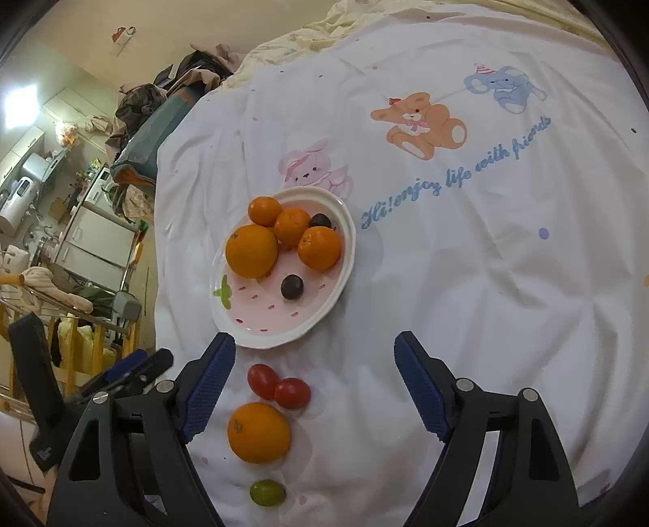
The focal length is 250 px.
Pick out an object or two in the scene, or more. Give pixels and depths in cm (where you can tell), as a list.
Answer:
- small green fruit [267,493]
- white plate [345,260]: 23.0 cm
- white sheet [467,304]: 17.1 cm

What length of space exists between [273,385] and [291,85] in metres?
0.591

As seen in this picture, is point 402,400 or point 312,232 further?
point 312,232

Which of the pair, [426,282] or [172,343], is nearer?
[426,282]

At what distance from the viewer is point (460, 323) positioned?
166 mm

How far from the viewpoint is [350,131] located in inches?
12.02

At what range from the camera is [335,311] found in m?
0.228

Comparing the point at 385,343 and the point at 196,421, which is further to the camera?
the point at 385,343

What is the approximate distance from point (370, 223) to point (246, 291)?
0.171 metres

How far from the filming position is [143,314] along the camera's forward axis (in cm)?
151.9

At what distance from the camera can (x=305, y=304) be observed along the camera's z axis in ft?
0.832

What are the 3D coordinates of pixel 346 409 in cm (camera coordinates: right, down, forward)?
(2.6, 11.6, 18.4)

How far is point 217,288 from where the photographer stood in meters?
0.303

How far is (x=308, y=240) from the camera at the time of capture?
24.0cm

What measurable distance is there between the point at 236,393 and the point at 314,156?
1.046 ft

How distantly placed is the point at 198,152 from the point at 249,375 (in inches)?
20.75

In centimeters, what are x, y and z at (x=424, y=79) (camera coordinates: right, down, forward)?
(16.7, -29.1, 27.1)

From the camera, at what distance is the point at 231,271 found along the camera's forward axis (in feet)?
1.043
